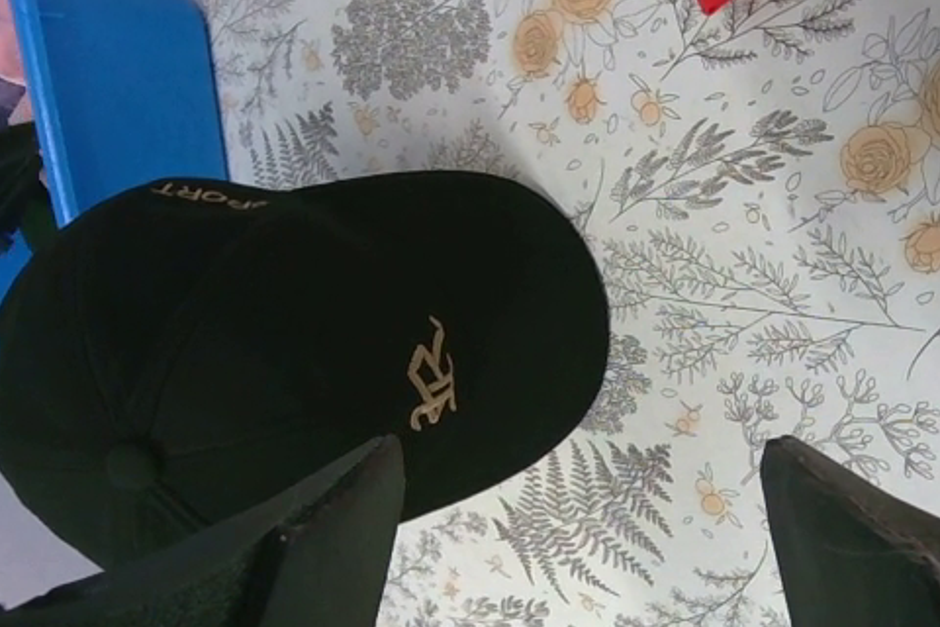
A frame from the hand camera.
Facing the camera, which way do I nudge the hat so it gets nearer the gold emblem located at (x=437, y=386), my right or left?
Options: left | right
-> left
In a mirror-image copy of this photo, is the hat to the right or left of the gold emblem?
Options: right | left
-> right
